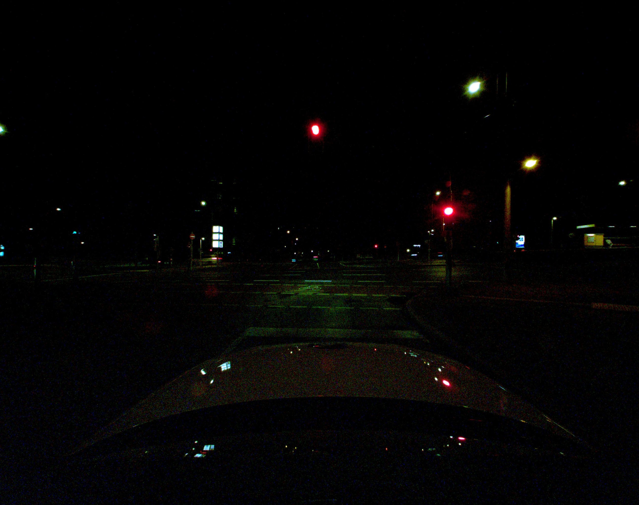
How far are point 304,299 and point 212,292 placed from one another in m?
3.93

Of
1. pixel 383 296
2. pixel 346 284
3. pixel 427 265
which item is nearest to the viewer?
pixel 383 296

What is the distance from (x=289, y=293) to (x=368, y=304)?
3.28 m

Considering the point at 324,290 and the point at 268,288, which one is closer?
the point at 324,290

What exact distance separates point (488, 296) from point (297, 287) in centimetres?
724

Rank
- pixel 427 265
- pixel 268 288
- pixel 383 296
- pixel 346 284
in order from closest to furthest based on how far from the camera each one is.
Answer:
pixel 383 296
pixel 268 288
pixel 346 284
pixel 427 265

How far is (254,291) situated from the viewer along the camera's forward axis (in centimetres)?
976

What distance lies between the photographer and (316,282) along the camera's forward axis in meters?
12.5

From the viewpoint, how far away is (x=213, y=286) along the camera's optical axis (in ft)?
37.0

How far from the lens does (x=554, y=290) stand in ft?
27.1

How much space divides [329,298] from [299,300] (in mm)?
1061

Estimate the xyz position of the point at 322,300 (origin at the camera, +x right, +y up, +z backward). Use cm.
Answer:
(-5, -162, -793)

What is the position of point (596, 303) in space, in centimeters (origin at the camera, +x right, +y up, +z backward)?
(698, -134, -612)

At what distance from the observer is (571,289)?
327 inches

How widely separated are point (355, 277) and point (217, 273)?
1255 centimetres

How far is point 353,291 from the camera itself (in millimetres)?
9707

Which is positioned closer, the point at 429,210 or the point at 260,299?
the point at 260,299

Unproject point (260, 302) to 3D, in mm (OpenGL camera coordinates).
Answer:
(-2018, -1593, -7565)

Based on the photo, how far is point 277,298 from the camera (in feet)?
26.8

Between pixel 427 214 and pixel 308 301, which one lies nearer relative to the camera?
pixel 308 301

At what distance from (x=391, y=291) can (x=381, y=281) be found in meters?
3.29

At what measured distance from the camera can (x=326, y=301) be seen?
7647 mm

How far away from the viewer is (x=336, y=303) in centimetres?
737
